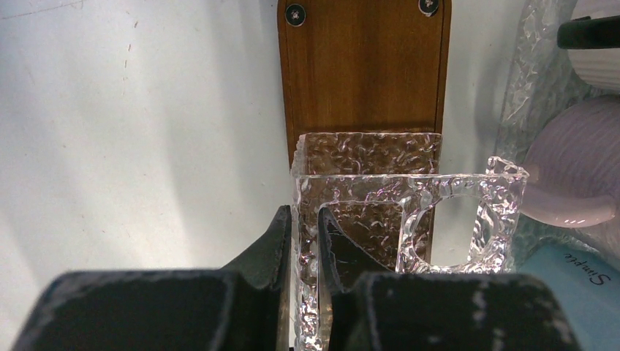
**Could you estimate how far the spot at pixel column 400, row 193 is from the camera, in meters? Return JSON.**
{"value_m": 0.130}

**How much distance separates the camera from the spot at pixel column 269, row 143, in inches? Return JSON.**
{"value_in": 9.1}

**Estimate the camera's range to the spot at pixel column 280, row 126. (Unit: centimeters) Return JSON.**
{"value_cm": 22.8}

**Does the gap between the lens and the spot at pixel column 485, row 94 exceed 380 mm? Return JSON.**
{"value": false}

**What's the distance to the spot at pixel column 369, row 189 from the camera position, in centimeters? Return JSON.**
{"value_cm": 12.8}

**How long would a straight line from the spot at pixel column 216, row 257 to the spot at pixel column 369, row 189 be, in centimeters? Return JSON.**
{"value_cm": 18.5}

